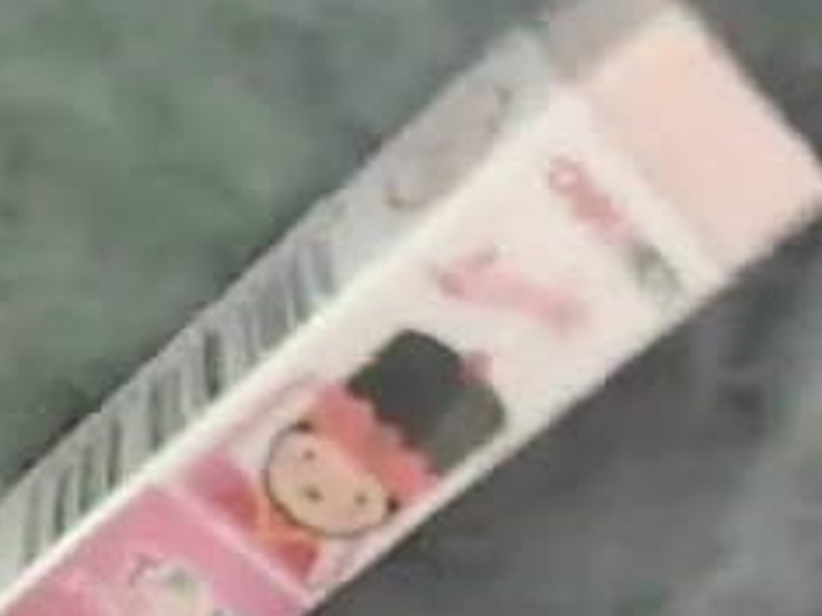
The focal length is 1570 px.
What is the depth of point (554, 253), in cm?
9.9
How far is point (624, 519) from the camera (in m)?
0.12
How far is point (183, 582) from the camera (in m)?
0.12
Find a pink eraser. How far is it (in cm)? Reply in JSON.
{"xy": [606, 169], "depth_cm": 9.6}
